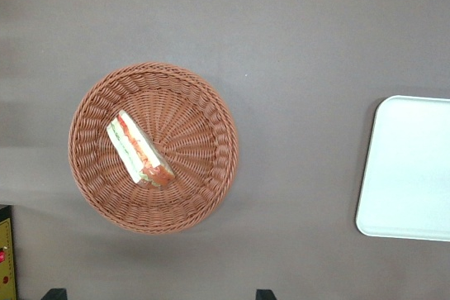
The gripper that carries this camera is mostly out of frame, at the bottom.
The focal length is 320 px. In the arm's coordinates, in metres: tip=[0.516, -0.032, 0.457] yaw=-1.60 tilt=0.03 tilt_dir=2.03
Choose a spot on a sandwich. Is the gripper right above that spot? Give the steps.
Sandwich: pixel (149, 170)
Spot straight below the gripper: (186, 177)
Gap right in the picture ~ -0.052 m
Gap up in the picture ~ 0.025 m
Picture right, in the arm's axes = (cos(yaw), sin(yaw)) = (cos(-1.60), sin(-1.60)) = (-0.029, -1.000)
Picture up, in the arm's axes = (-sin(yaw), cos(yaw)) = (1.000, -0.029)
Move = gap right * picture right + gap up * picture up = -0.052 * (-0.029, -1.000) + 0.025 * (1.000, -0.029) = (0.027, 0.051) m
Target = tip + move = (0.516, -0.032) + (0.027, 0.051) = (0.543, 0.019) m
Length of the move = sqrt(0.027**2 + 0.051**2) = 0.058 m
Lined up (within 0.02 m)? 0.058 >= 0.02, so no
